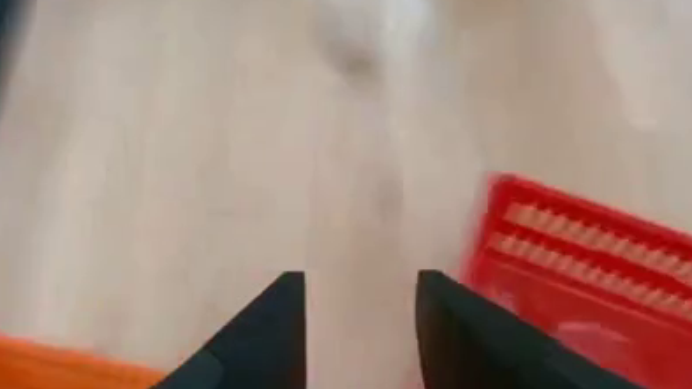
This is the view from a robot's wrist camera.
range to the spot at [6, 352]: 20.7 centimeters
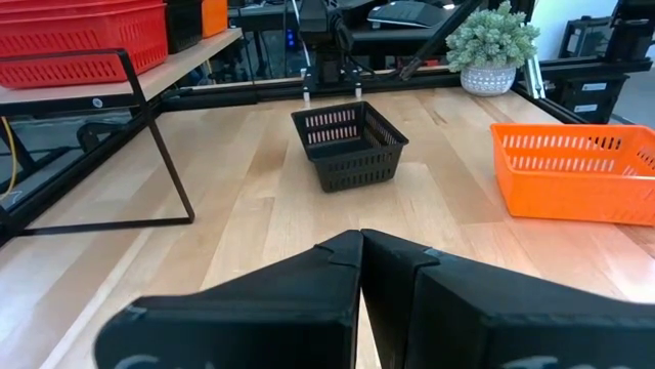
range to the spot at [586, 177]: 29.2 centimeters
